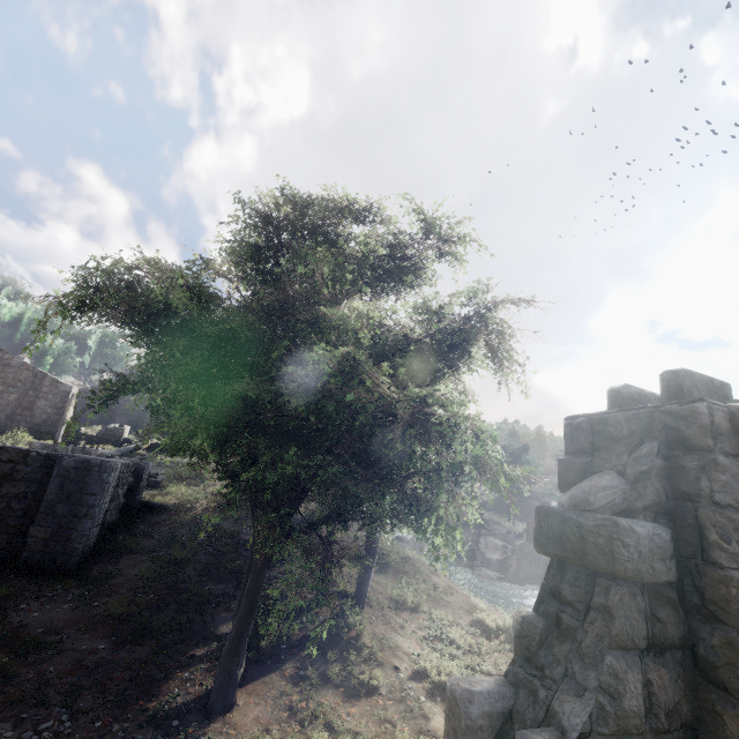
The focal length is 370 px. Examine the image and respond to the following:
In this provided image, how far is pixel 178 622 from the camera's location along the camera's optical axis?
8.90 m

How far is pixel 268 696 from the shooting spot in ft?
23.9

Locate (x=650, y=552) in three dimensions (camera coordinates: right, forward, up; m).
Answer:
(1.84, 2.42, -1.20)

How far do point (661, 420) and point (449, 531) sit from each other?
2395 mm

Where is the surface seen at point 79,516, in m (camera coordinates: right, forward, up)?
(-8.52, 10.84, -4.32)

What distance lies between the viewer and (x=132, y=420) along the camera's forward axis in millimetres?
37500

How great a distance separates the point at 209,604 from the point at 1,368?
2959 cm

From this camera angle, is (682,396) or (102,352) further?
(102,352)

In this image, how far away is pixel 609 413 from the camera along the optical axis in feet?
10.9

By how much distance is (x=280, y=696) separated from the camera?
24.1 ft

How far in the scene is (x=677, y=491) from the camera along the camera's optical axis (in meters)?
2.70

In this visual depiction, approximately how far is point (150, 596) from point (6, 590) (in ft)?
10.3

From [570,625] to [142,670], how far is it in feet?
28.7

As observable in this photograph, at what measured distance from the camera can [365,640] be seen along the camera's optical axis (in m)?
9.11

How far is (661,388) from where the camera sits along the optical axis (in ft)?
10.6

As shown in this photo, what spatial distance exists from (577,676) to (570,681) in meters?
0.06

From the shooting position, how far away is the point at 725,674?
88.3 inches

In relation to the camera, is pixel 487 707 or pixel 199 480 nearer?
pixel 487 707

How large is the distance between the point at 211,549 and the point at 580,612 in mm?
12855

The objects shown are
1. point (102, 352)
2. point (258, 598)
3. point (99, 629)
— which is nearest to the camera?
point (258, 598)

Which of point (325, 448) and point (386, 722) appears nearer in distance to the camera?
point (325, 448)

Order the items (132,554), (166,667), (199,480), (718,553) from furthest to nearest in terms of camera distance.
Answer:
(199,480)
(132,554)
(166,667)
(718,553)

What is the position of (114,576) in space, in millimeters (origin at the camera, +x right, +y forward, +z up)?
(-7257, 10531, -5907)
